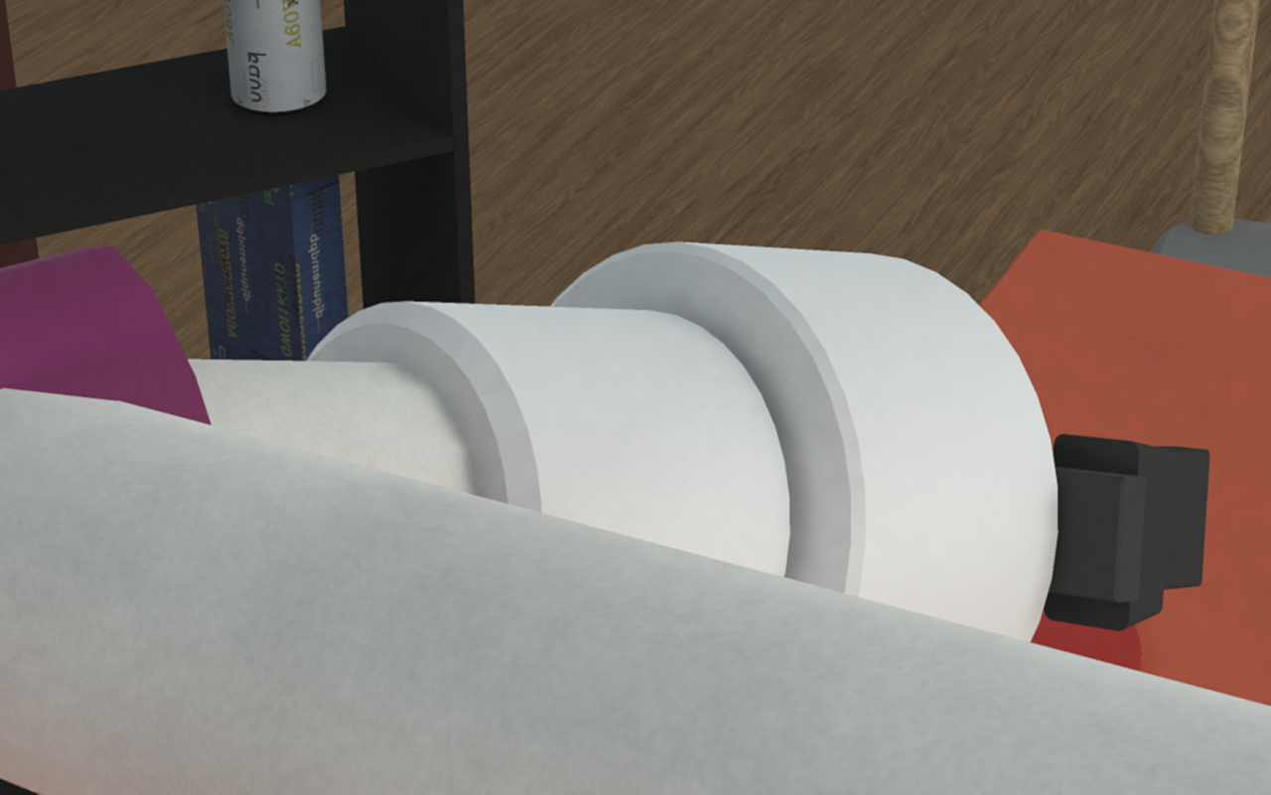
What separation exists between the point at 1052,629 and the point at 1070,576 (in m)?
0.326

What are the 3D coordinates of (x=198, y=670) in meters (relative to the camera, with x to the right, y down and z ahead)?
(-0.042, 0.026, 0.262)

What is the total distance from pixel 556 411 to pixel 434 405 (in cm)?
1.6

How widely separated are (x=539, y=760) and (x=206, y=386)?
0.380ft

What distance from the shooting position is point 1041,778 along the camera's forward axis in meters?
0.212

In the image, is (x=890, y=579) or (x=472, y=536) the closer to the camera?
(x=472, y=536)

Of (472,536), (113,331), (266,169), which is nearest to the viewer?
(472,536)

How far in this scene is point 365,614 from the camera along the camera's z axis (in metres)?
0.254

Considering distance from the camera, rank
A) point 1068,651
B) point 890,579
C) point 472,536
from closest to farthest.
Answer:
point 472,536
point 890,579
point 1068,651

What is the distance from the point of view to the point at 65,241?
9.090ft

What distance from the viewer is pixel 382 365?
366 millimetres

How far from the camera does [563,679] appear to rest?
0.239 metres

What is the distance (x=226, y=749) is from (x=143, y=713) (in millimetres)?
12

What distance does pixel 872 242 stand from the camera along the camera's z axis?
2.761 meters

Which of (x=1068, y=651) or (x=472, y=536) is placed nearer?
(x=472, y=536)

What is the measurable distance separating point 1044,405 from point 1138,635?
4.90 inches

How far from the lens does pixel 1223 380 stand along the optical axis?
2.788ft

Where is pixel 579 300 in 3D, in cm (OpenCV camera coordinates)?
(-0.9, -1.5, 42.1)

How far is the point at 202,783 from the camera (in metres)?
0.263

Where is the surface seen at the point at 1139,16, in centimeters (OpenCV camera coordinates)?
(59.4, -44.9, 324.9)

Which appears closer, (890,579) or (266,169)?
(890,579)

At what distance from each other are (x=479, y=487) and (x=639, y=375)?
0.032m

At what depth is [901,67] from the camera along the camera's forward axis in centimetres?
312.7
